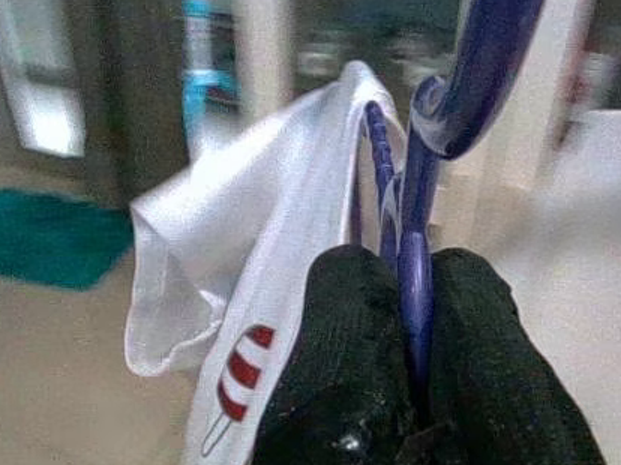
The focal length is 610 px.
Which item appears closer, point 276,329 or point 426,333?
point 426,333

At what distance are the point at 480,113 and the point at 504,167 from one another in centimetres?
69.9

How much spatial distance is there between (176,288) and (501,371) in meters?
0.264

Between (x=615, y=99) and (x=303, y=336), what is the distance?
29.04 inches

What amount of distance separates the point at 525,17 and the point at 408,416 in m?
0.044

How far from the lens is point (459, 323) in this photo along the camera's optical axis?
7.2 centimetres

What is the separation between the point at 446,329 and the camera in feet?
0.237

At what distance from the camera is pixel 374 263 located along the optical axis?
0.086 m

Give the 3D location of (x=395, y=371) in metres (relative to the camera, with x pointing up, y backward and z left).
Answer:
(-0.015, -0.067, -0.009)

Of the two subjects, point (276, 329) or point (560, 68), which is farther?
point (560, 68)

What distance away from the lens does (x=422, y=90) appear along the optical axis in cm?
7.3

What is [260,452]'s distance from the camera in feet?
0.210

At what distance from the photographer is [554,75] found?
650 millimetres

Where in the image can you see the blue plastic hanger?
[480, 51]

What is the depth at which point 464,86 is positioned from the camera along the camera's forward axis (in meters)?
0.064

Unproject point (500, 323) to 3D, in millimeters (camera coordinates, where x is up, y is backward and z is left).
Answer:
(-11, -72, -23)

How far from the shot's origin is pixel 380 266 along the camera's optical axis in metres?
0.086

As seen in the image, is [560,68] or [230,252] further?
[560,68]
